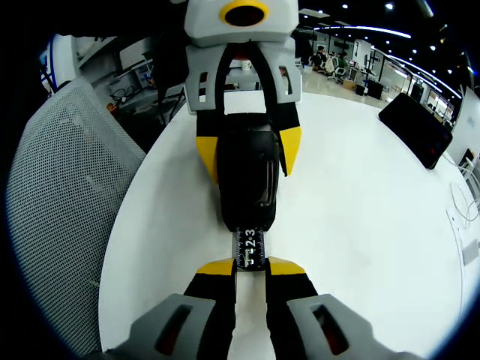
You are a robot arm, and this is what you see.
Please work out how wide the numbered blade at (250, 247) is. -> 2.2 cm
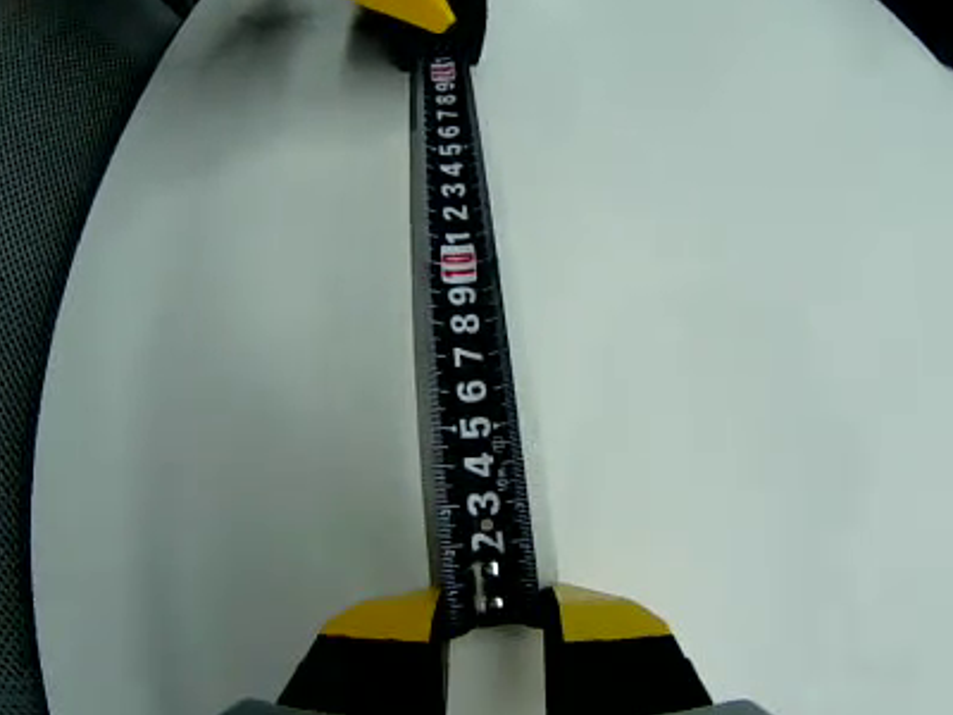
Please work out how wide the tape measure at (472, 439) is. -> 2.4 cm
